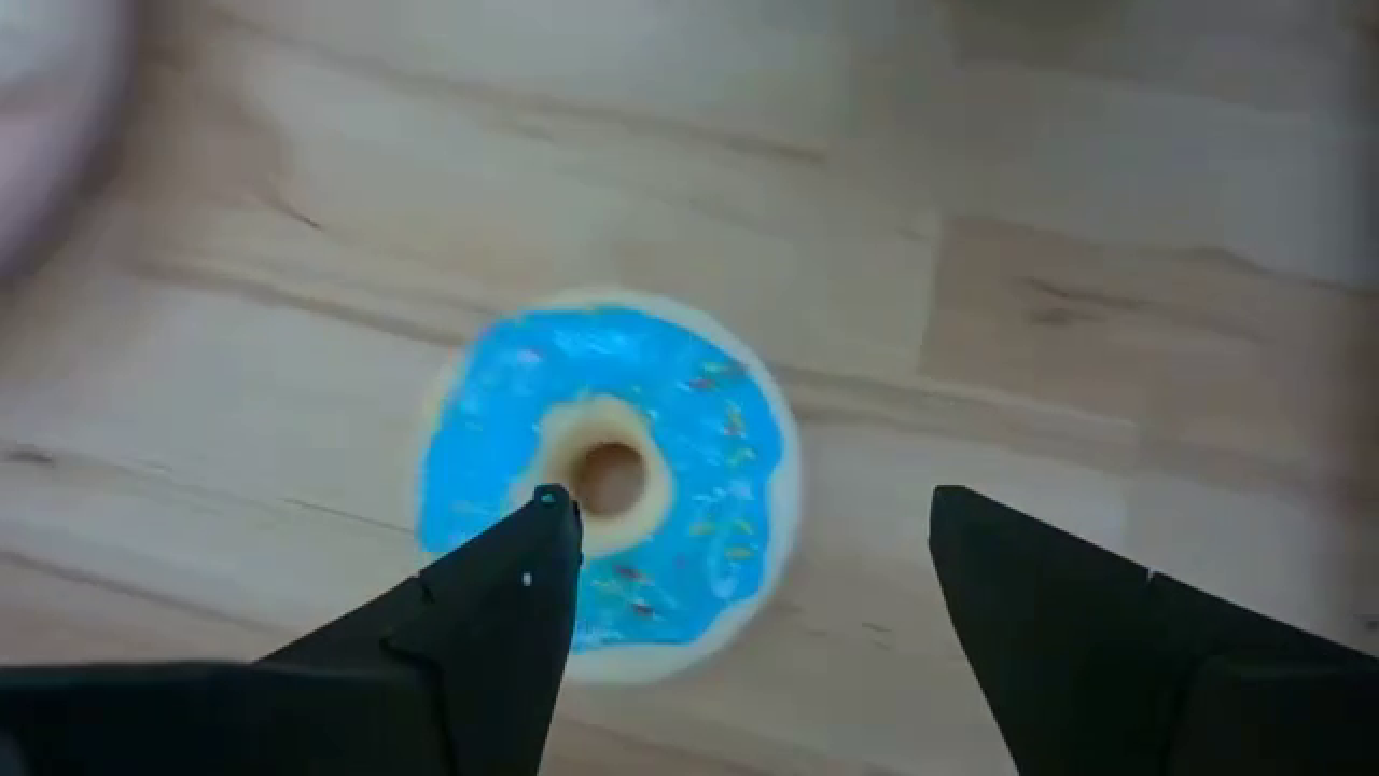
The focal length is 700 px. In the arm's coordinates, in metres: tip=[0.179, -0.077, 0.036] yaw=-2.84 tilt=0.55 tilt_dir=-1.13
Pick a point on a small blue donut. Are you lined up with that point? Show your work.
Small blue donut: pixel (563, 356)
Going straight down, the gripper lands at: (756, 513)
Error right in the image ≈ -0.038 m
Error up in the image ≈ 0.032 m
Image right, in the arm's axes = (cos(yaw), sin(yaw)) = (cos(-2.84), sin(-2.84)) = (-0.955, -0.297)
Image up, in the arm's axes = (-sin(yaw), cos(yaw)) = (0.297, -0.955)
Move = error right × image right + error up × image up = -0.038 × (-0.955, -0.297) + 0.032 × (0.297, -0.955) = (0.046, -0.019) m
Target = tip + move = (0.179, -0.077) + (0.046, -0.019) = (0.225, -0.096) m
Length of the move = √(0.046² + (-0.019)²) = 0.050 m
Lined up (within 0.02 m)? 0.050 ≥ 0.02, so no
